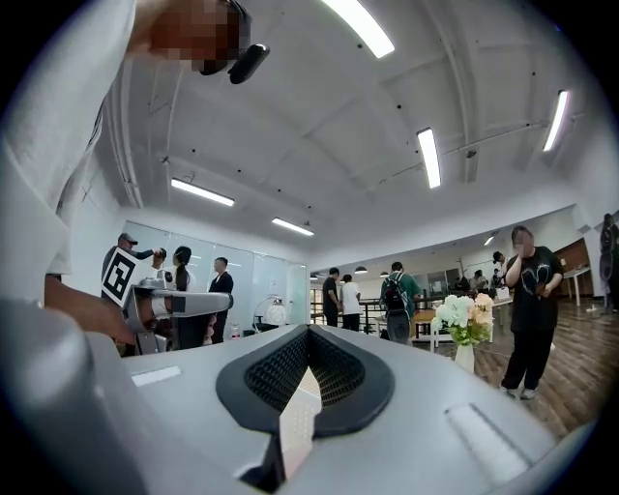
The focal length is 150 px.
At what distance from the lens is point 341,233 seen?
178.02 inches

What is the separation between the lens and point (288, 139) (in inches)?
85.87

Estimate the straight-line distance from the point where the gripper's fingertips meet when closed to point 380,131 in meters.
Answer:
2.971

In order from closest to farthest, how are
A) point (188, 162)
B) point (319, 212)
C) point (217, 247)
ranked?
point (188, 162), point (217, 247), point (319, 212)

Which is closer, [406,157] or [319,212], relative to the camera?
[406,157]

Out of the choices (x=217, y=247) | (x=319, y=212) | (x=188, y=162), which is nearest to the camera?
(x=188, y=162)

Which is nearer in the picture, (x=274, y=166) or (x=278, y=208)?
(x=274, y=166)

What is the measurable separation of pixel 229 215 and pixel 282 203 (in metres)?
1.452

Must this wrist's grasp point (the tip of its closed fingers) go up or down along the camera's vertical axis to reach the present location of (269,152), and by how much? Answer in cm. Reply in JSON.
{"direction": "up", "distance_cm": 186.3}

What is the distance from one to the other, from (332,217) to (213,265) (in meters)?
3.612

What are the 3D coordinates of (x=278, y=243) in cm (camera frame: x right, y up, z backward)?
(-98.4, 17.1, -442.6)

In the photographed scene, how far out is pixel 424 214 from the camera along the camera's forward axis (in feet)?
9.398

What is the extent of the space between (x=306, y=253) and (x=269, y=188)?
2.608m

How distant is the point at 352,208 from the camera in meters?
4.159

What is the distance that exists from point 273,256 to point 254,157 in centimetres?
265.1

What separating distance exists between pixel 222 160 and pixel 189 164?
2.516 feet

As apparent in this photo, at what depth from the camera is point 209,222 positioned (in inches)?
123.50

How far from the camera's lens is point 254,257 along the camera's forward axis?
148.62 inches

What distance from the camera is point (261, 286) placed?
371.1 centimetres

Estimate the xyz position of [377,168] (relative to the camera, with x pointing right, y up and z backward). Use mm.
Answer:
(1439, 1704, -2713)

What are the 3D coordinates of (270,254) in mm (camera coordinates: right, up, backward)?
(-1150, -176, -4141)

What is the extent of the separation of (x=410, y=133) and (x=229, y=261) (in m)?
4.538

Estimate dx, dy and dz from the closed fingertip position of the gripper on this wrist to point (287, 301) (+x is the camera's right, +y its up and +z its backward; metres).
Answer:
(-0.654, -1.511, -4.065)

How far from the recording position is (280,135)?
2.098m

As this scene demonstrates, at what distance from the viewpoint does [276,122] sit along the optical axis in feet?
6.096

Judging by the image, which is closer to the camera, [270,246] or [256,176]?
[256,176]

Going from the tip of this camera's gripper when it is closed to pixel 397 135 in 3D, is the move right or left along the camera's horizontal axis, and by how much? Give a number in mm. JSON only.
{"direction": "right", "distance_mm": 1490}
